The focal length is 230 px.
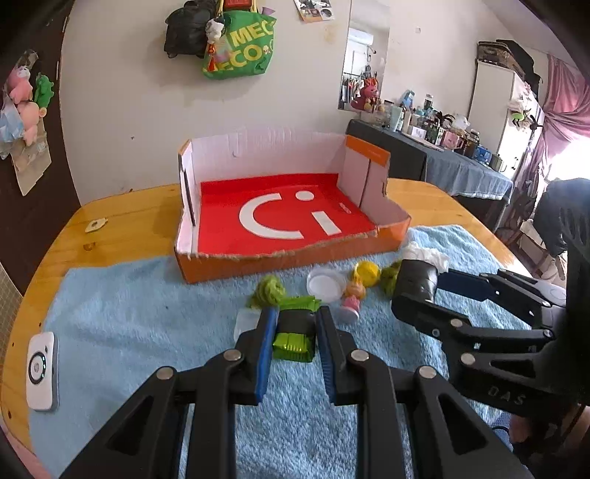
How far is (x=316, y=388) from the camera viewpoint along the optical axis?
158 millimetres

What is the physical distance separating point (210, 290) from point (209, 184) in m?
0.213

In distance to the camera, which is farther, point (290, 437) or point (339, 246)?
point (339, 246)

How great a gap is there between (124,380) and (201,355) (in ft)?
0.266

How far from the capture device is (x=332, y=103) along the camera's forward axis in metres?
1.125

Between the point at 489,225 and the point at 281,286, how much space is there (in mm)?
1982

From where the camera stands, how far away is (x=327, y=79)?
3.320 ft

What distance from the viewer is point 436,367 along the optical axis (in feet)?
0.539

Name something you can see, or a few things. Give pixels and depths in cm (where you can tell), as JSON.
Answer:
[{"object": "small tag", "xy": [96, 226]}, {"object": "wooden bench", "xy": [122, 225], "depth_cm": 30.6}, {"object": "blue towel", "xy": [148, 332], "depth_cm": 17.4}, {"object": "orange cardboard box", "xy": [295, 258], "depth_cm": 23.5}]

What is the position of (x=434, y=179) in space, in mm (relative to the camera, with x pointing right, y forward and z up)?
(618, 832, 342)

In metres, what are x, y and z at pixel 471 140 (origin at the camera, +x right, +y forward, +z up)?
(1.205, 1.049, 0.791)

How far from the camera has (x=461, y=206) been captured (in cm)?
48.2

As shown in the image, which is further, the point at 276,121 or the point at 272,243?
the point at 276,121

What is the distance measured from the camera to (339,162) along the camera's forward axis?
39.9 cm

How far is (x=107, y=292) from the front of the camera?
197mm

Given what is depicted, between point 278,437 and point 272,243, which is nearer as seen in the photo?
point 278,437

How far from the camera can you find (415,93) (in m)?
1.114

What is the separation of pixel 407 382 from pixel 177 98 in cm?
135.9
